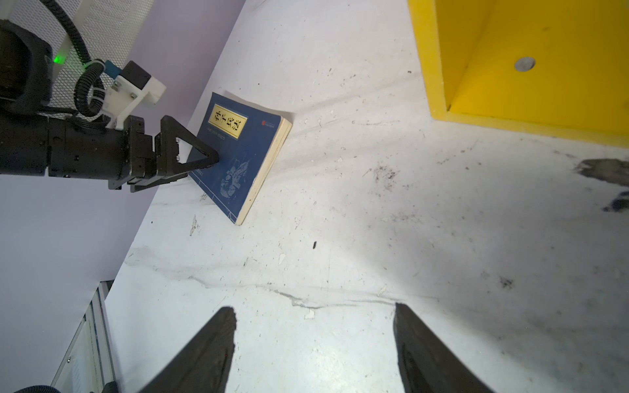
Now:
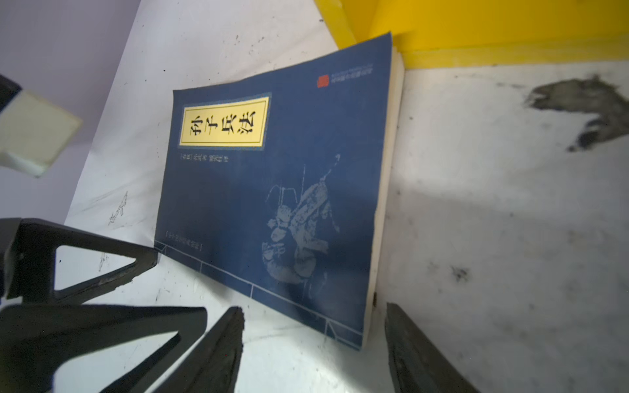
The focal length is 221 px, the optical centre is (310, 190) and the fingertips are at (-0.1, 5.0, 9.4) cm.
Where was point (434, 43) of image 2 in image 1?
[509, 115]
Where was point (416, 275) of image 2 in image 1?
[470, 278]
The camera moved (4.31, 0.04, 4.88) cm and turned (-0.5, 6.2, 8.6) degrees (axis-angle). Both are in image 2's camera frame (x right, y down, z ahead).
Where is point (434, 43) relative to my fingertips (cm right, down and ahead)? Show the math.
Same point in image 1: (509, 115)
Lens distortion: small
Without the rotation = (509, 115) rotated by (0.5, -6.2, -8.6) degrees = (458, 94)
Disparity in y = 94 - 43 = 51 px
Pixels from centre = 94 - 190 = -96 px
Depth = (focal length × move down - pixels from centre × move ahead) / disparity = (221 × 0.04 - (-96) × 4.88) / 51 = (8.84 - (-468.48)) / 51 = 477.32 / 51 = 9.4 cm
Right of the camera ≈ 5.2 cm
Down from the camera ≈ -5.8 cm
Offset = (right, down, depth) - fingertips = (5.2, -5.8, 9.4) - (-0.1, 5.0, 9.4) = (5.3, -10.8, 0.0) cm
Between the fingers? no
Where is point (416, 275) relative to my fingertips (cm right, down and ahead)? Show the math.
Same point in image 1: (470, 278)
Lens distortion: small
Without the rotation = (470, 278) rotated by (0.5, -6.2, -8.6) degrees = (446, 248)
Disparity in x = 446 - 416 = 30 px
Pixels from centre = 446 - 310 = 136 px
Depth = (focal length × move right - pixels from centre × move ahead) / disparity = (221 × 4.31 - 136 × 4.88) / 30 = (952.51 - 663.68) / 30 = 288.83 / 30 = 9.6 cm
Right of the camera ≈ 4.6 cm
Down from the camera ≈ 3.5 cm
Offset = (right, down, depth) - fingertips = (4.6, 3.5, 9.6) - (-0.1, 5.0, 9.4) = (4.7, -1.5, 0.2) cm
Between the fingers? maybe
